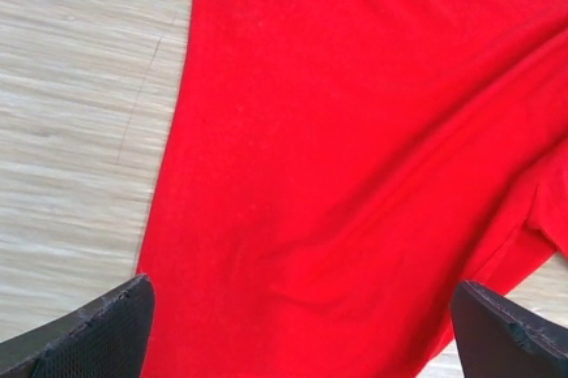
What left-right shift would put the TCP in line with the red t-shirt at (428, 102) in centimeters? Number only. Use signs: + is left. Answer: -9.7
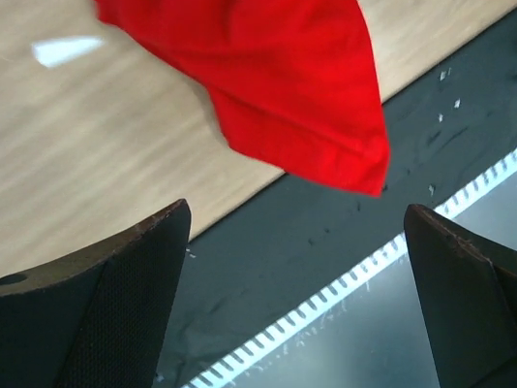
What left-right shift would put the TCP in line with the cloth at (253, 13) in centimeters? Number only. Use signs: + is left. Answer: 2.8
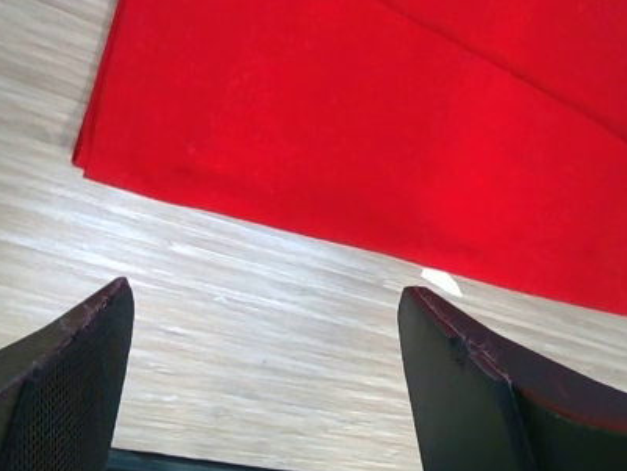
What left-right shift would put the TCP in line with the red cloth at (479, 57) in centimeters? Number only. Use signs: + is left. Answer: -11.2
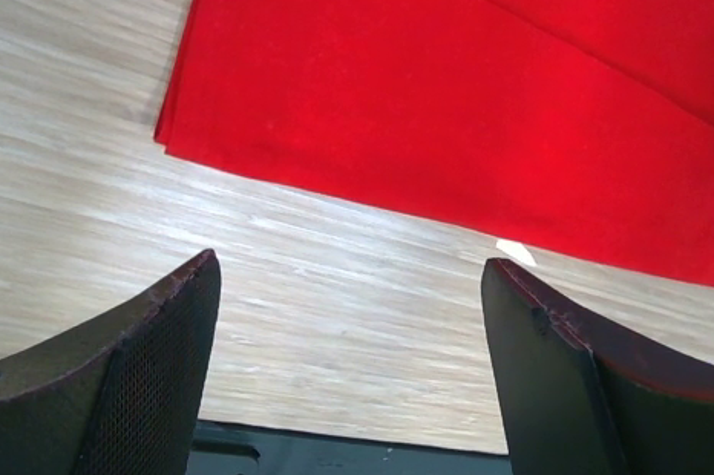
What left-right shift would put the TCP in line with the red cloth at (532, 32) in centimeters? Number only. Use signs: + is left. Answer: -9.6
